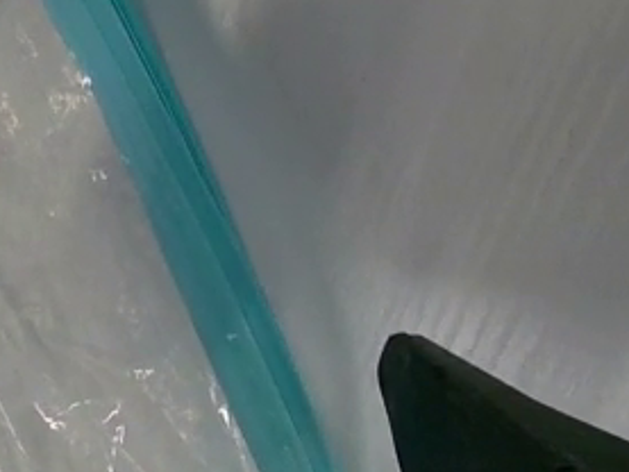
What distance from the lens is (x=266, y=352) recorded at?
0.184 metres

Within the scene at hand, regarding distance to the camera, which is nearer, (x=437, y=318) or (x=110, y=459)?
(x=437, y=318)

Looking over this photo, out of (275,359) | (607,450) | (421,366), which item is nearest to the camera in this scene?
(607,450)

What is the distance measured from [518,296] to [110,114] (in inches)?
3.33

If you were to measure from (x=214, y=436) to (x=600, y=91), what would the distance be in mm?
104

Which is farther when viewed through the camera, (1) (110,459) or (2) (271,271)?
(1) (110,459)

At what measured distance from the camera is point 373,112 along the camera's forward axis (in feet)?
0.536

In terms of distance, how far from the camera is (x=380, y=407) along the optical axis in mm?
185

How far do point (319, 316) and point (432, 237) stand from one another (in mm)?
28

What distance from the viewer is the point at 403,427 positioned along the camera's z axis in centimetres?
14.8

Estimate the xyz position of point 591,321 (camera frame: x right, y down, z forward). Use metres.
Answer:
(0.049, 0.016, 0.171)

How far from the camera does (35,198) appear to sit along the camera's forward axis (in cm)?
18.0

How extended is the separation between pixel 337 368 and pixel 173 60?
0.229 ft

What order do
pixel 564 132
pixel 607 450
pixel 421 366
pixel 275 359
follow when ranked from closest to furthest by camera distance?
pixel 607 450 < pixel 421 366 < pixel 564 132 < pixel 275 359

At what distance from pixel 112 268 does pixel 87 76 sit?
41mm

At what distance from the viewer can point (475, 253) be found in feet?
0.557

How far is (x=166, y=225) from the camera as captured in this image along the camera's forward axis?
0.177 m

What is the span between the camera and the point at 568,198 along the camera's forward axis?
164mm

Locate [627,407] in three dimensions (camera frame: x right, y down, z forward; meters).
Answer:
(0.057, 0.032, 0.176)

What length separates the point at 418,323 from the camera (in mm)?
177

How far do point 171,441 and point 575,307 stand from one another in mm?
89

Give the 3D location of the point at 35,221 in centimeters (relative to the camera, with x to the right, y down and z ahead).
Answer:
(-5.9, -0.3, 18.2)

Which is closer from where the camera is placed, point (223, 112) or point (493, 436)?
point (493, 436)
